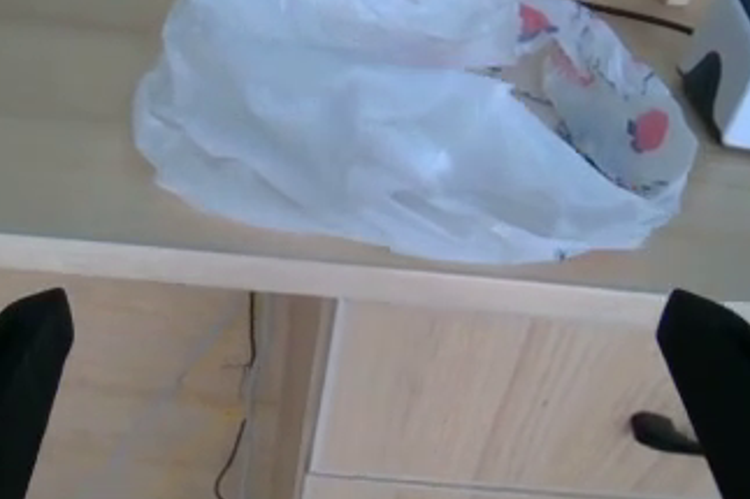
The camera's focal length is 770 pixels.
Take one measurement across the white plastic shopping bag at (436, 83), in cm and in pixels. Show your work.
Real size ~ 27.5 cm
Endpoints: (163, 32), (693, 132)
Size in the image = sqrt((693 - 163)**2 + (132 - 32)**2) = 539 px
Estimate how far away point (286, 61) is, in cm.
27.6
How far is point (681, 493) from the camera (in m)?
0.458
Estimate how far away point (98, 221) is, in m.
0.345
